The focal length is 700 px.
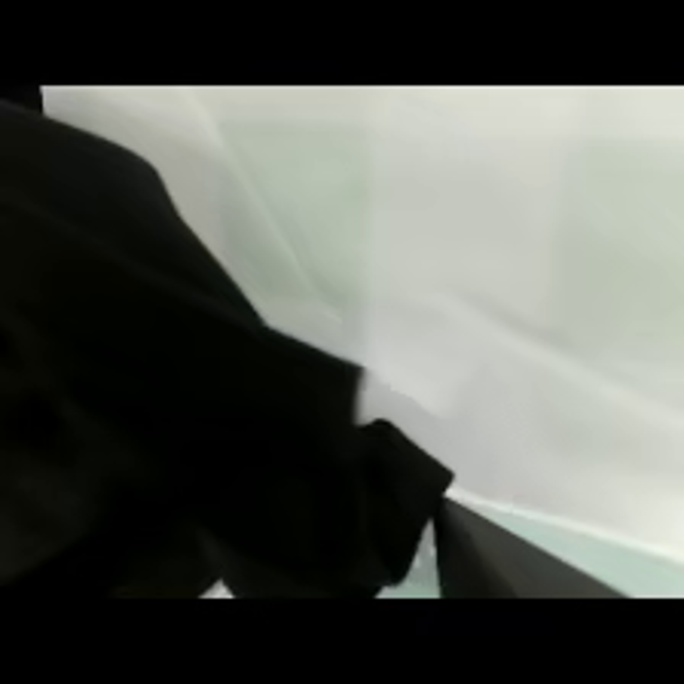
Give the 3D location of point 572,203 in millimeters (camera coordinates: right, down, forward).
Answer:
(51, -33, 130)

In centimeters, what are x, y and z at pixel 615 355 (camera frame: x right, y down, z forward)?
(6.1, -0.5, 13.6)

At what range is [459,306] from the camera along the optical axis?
0.147 meters

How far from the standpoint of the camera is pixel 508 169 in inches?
5.28

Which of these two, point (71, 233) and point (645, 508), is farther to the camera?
point (71, 233)

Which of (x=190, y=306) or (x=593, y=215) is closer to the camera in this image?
(x=593, y=215)

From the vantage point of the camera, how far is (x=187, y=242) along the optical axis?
180mm

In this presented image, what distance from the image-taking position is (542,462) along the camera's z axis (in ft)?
0.491

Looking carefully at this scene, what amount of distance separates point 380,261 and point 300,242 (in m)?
0.020

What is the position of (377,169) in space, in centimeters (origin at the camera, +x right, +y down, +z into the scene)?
(1.7, -4.4, 14.7)

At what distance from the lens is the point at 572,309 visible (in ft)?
0.448

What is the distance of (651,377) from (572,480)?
0.028 m

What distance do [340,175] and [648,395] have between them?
7.7 cm

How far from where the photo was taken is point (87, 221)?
18.4 centimetres

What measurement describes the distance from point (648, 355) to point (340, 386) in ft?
0.219

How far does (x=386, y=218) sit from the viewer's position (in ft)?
0.489

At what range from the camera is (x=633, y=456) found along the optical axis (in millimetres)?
140

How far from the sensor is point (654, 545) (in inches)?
5.66

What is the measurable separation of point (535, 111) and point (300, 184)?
0.051 metres

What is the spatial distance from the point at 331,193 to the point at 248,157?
0.073 ft
